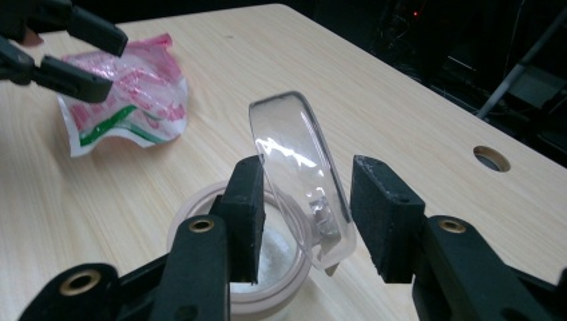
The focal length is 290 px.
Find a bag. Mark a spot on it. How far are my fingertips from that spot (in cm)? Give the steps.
Where the fingertips would meet: at (306, 177), depth ≈ 11.2 cm
Bag: at (133, 94), depth ≈ 29.5 cm
Forward = object depth - fingertip depth = 29.5 - 11.2 = 18.3 cm
Right of the fingertips ≈ -16.2 cm
Down from the fingertips ≈ -7.4 cm
Distance = √(forward² + right² + down²) = √(18.3² + (-16.2)² + (-7.4)²) = 25.5 cm
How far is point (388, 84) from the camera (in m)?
0.493
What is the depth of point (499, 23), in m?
1.602
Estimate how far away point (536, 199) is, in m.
0.353
